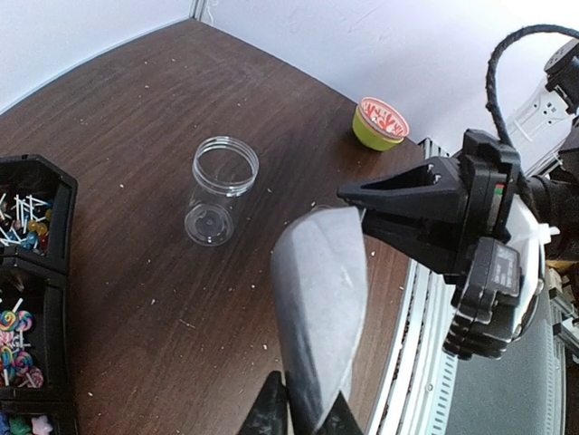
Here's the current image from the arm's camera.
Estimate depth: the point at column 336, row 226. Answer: ~0.095 metres.
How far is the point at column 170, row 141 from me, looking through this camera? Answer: ~0.414 metres.
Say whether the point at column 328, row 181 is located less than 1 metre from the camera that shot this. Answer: Yes.
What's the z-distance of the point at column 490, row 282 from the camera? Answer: ~0.095 metres.
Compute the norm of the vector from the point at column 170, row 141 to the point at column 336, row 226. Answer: ~0.397 metres.
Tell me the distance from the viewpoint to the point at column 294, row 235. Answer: ~0.093 metres.
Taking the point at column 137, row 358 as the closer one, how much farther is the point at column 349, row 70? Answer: ~0.436 metres.
